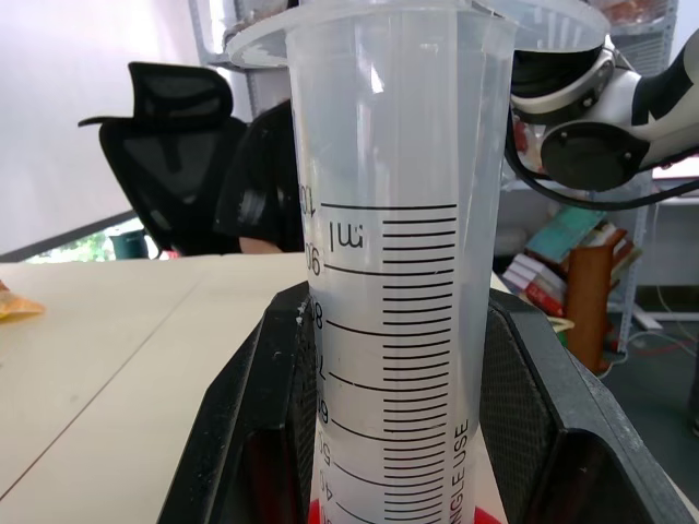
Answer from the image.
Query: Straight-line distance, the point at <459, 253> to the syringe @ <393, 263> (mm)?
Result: The distance is about 11 mm.
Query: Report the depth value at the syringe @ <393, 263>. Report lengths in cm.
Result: Approximately 7.0 cm.
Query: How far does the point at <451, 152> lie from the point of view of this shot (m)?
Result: That's 0.067 m.
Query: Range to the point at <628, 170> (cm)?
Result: Roughly 27.7 cm from the viewpoint.
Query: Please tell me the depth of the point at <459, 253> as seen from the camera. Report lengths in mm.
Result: I'd say 71 mm.
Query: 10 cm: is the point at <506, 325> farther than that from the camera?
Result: no
